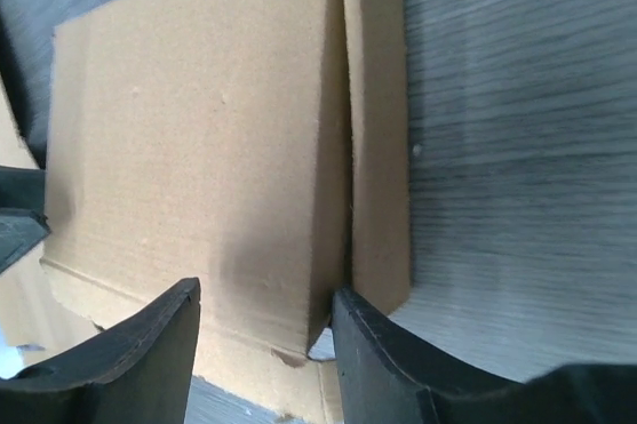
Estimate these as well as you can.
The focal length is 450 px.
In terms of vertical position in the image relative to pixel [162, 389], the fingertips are further up.
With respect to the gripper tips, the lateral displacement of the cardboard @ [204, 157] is 2 cm to the left.
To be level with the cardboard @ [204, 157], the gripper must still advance 4 cm.
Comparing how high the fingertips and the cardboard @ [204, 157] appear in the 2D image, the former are lower.
